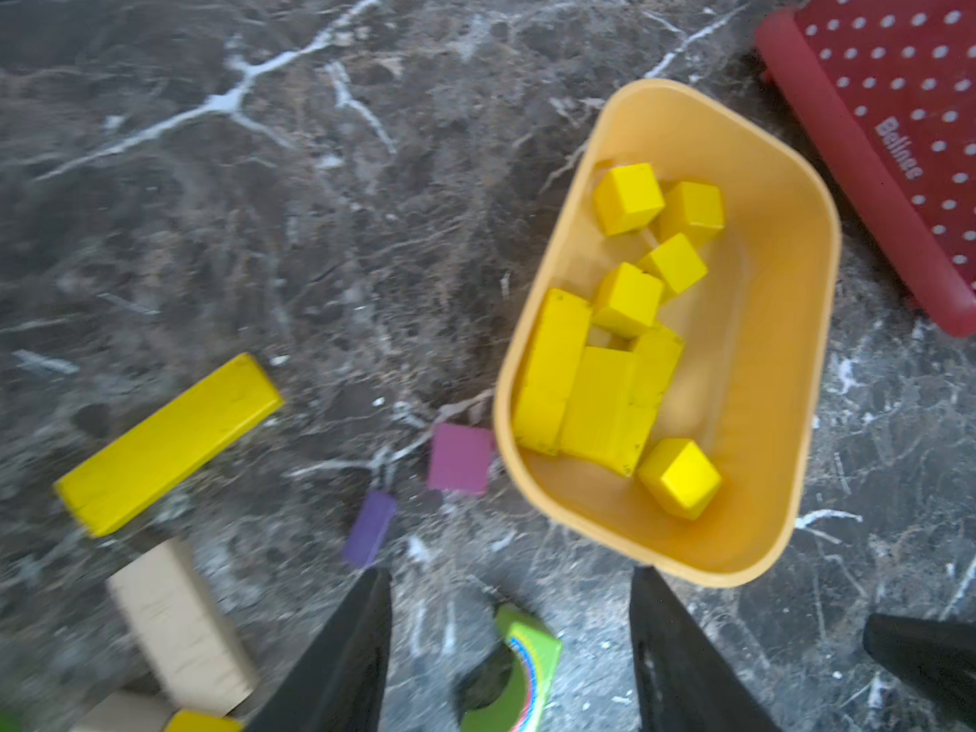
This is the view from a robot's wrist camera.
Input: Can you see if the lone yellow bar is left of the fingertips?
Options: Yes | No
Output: Yes
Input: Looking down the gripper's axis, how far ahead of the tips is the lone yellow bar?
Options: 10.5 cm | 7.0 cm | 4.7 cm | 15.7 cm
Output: 10.5 cm
